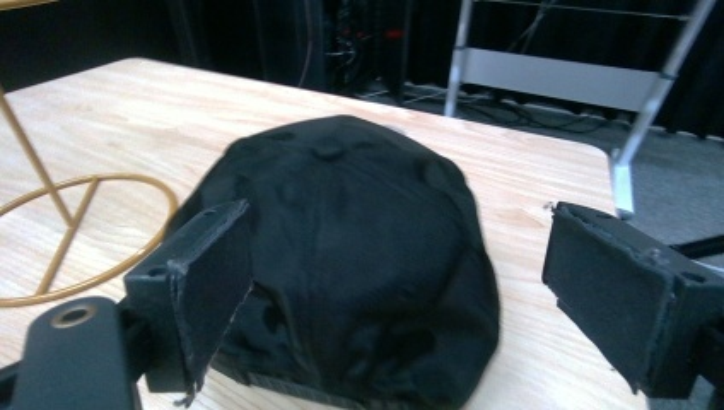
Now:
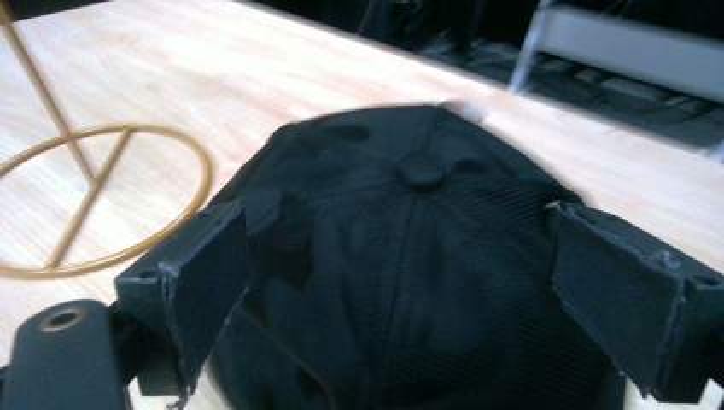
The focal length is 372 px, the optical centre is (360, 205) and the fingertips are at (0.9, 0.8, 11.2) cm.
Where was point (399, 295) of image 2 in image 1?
[320, 223]
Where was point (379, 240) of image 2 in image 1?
[303, 191]
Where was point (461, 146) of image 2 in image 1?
[359, 134]
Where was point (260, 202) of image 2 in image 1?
[220, 187]
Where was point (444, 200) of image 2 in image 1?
[346, 164]
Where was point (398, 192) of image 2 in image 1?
[314, 163]
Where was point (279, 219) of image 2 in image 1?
[238, 196]
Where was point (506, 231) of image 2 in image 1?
[392, 181]
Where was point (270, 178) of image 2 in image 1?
[225, 173]
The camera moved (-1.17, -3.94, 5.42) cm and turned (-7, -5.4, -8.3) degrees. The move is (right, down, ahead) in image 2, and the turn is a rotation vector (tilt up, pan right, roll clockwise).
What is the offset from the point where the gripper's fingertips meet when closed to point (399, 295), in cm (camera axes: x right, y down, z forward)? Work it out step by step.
Same point in image 1: (320, 223)
Lens distortion: small
Without the rotation = (320, 223) rotated by (7, 5.4, 8.3) degrees = (356, 174)
Parallax in y = 174 − 295 = -121 px
Pixels from centre = 174 − 205 = -31 px
Depth = (focal length × move down − pixels from centre × move ahead) ÷ parallax = (372 × (-3.94) − (-31) × 5.42) ÷ (-121) = (-1465.68 − (-168.02)) ÷ (-121) = -1297.66 ÷ (-121) = 10.7 cm
Right of the camera = (x − centre x) × depth ÷ focal length = (399 − 360) × 10.7 ÷ 372 = 1.1 cm
Down from the camera = (y − centre y) × depth ÷ focal length = (295 − 205) × 10.7 ÷ 372 = 2.6 cm
From the fingertips = (right, down, depth) − fingertips = (1.1, 2.6, 10.7) − (0.9, 0.8, 11.2) = (0.2, 1.8, -0.5) cm
If I closed now, would that point be between the fingertips? maybe
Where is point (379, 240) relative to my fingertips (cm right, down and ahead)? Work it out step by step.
Same point in image 1: (303, 191)
Lens distortion: small
Without the rotation = (303, 191) rotated by (7, 5.4, 8.3) degrees = (344, 140)
Parallax in y = 140 − 240 = -100 px
Pixels from centre = 140 − 205 = -65 px
Depth = (focal length × move down − pixels from centre × move ahead) ÷ parallax = (372 × (-3.94) − (-65) × 5.42) ÷ (-100) = (-1465.68 − (-352.3)) ÷ (-100) = -1113.38 ÷ (-100) = 11.1 cm
Right of the camera = (x − centre x) × depth ÷ focal length = (379 − 360) × 11.1 ÷ 372 = 0.6 cm
Down from the camera = (y − centre y) × depth ÷ focal length = (240 − 205) × 11.1 ÷ 372 = 1.0 cm
From the fingertips = (right, down, depth) − fingertips = (0.6, 1.0, 11.1) − (0.9, 0.8, 11.2) = (-0.3, 0.2, -0.1) cm
If I closed now, would that point be between the fingertips? yes
